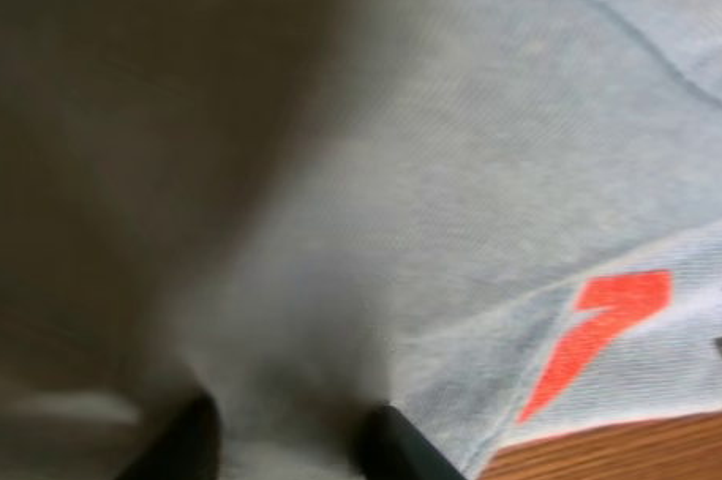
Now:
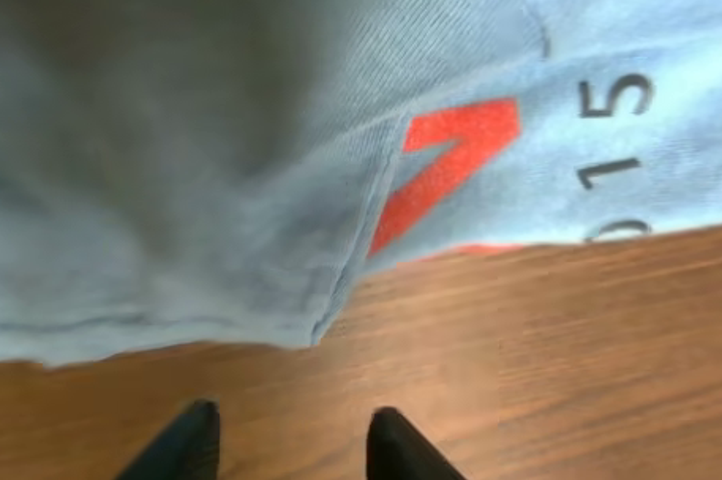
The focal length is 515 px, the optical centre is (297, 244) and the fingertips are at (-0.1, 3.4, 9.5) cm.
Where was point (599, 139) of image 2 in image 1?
out of view
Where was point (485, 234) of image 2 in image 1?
[630, 404]
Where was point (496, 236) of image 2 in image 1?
[641, 406]
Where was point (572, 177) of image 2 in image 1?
[710, 346]
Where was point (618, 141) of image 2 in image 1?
out of view
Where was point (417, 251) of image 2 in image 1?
[558, 422]
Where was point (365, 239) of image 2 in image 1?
[517, 411]
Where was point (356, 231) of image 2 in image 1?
[508, 402]
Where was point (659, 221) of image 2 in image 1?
out of view
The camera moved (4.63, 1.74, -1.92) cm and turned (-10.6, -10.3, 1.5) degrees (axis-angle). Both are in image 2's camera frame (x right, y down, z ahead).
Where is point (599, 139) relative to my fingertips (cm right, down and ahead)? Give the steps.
In image 1: out of view, so can't triangulate
Depth by eye: about 10.6 cm
Right of the camera = (x - centre x) * depth / focal length = (599 - 297) * 10.6 / 515 = 6.2 cm
Down from the camera = (y - centre y) * depth / focal length = (139 - 244) * 10.6 / 515 = -2.2 cm
From the fingertips = (right, down, depth) - fingertips = (6.2, -2.2, 10.6) - (-0.1, 3.4, 9.5) = (6.3, -5.6, 1.1) cm
Between the fingers? no
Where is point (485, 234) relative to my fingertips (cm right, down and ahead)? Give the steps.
In image 1: (630, 404)
Lens distortion: small
Without the rotation = (630, 404) rotated by (10.6, 10.3, -1.5) degrees = (765, 309)
Disparity in x = 765 - 485 = 280 px
Pixels from centre = 765 - 297 = 468 px
Depth = (focal length * move right - pixels from centre * move ahead) / disparity = (515 * 4.63 - 468 * (-1.92)) / 280 = (2384.45 - (-898.56)) / 280 = 3283.01 / 280 = 11.7 cm
Right of the camera = (x - centre x) * depth / focal length = (485 - 297) * 11.7 / 515 = 4.3 cm
Down from the camera = (y - centre y) * depth / focal length = (234 - 244) * 11.7 / 515 = -0.2 cm
From the fingertips = (right, down, depth) - fingertips = (4.3, -0.2, 11.7) - (-0.1, 3.4, 9.5) = (4.4, -3.6, 2.2) cm
Between the fingers? no
